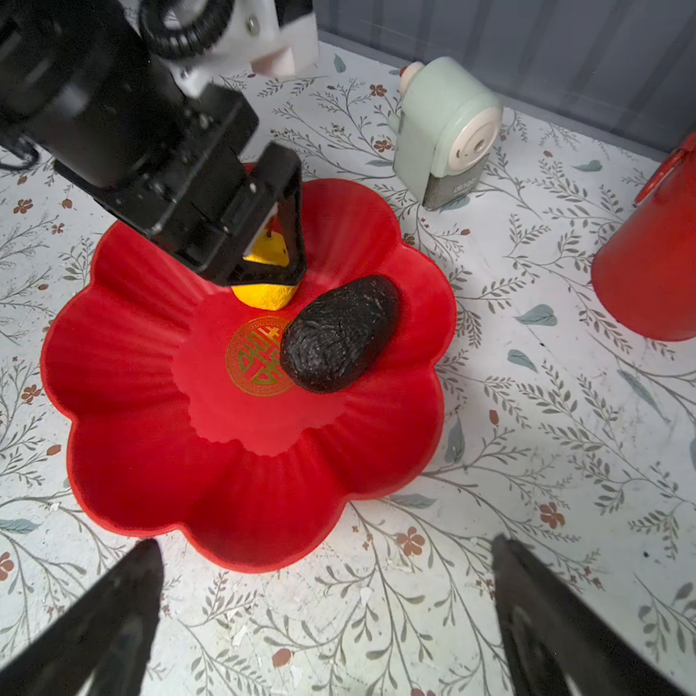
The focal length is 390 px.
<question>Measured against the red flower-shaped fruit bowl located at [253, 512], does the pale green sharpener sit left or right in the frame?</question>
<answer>Right</answer>
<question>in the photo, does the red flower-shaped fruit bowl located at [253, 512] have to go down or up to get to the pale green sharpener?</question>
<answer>Up</answer>
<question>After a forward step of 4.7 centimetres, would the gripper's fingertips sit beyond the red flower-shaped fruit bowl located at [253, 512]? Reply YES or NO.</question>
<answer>NO</answer>
